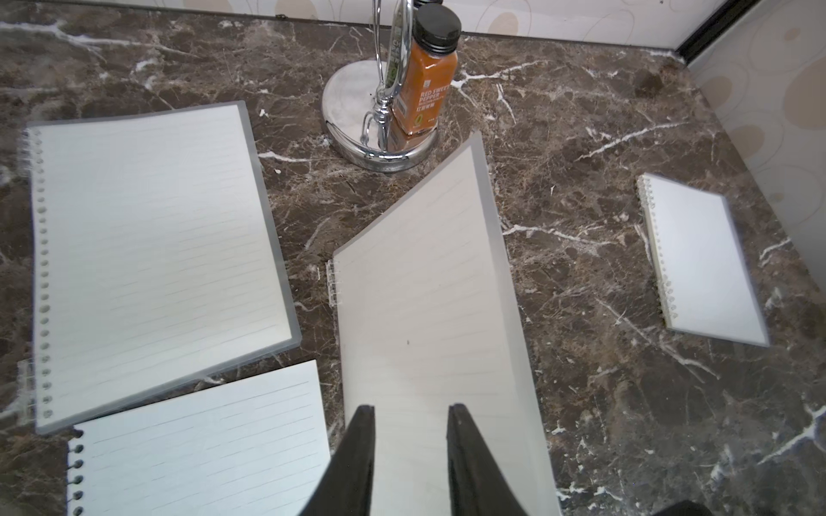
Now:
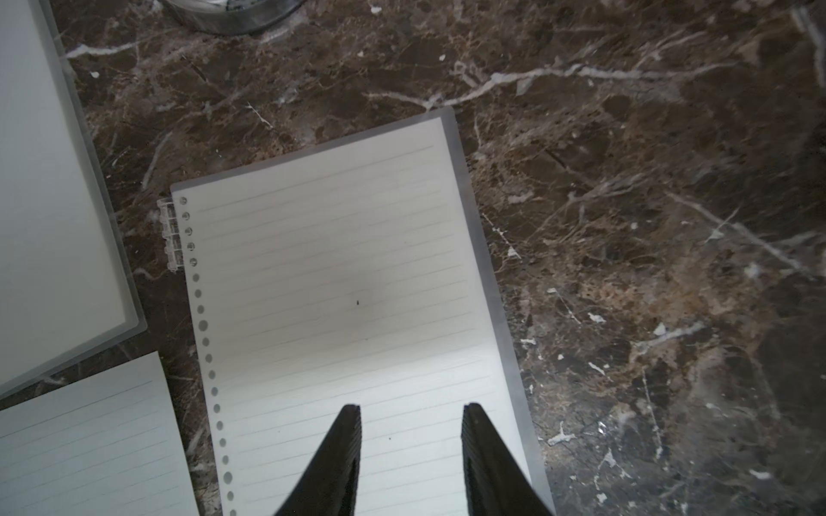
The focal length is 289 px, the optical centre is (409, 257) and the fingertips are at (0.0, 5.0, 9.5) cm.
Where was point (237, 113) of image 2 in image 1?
[374, 215]
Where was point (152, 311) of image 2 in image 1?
[305, 333]
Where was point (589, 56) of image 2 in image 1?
[557, 226]
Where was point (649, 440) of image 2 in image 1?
[600, 432]
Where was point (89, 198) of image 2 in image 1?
[270, 249]
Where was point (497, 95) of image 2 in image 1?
[517, 235]
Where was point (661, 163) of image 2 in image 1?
[592, 283]
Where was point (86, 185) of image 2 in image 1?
[268, 240]
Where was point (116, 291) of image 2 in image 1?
[284, 314]
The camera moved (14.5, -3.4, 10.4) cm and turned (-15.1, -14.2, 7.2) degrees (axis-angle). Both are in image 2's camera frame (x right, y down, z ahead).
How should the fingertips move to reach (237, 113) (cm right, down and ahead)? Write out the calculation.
Match in image 1: (374, 215)
Lens distortion: small
With the camera's turn undone = (374, 215) rotated by (15.1, 14.2, -7.2) degrees = (436, 133)
Shift in x = 436 - 237 = 199 px
Pixels from centre = 436 - 409 = 27 px
Depth = (focal length · move right - pixels from centre · move ahead) / shift = (289 · 14.5 - 27 · 10.4) / 199 = (4190.5 - 280.8) / 199 = 3909.7 / 199 = 19.6 cm
Right of the camera ≈ -11.7 cm
Down from the camera ≈ -9.2 cm
From the fingertips = (right, down, depth) - fingertips = (-11.7, -9.2, 19.6) - (0.0, 5.0, 9.5) = (-11.7, -14.2, 10.1) cm
If I closed now, would that point be between the fingertips? no
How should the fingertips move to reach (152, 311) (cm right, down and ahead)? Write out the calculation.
Match in image 1: (305, 333)
Lens distortion: small
With the camera's turn undone = (305, 333) rotated by (15.1, 14.2, -7.2) degrees = (388, 260)
Shift in x = 388 - 152 = 236 px
Pixels from centre = 388 - 409 = -21 px
Depth = (focal length · move right - pixels from centre · move ahead) / shift = (289 · 14.5 - (-21) · 10.4) / 236 = (4190.5 - (-218.4)) / 236 = 4408.9 / 236 = 18.7 cm
Right of the camera ≈ -16.7 cm
Down from the camera ≈ 3.3 cm
From the fingertips = (right, down, depth) - fingertips = (-16.7, 3.3, 18.7) - (0.0, 5.0, 9.5) = (-16.7, -1.7, 9.2) cm
If I closed now, would that point be between the fingertips? no
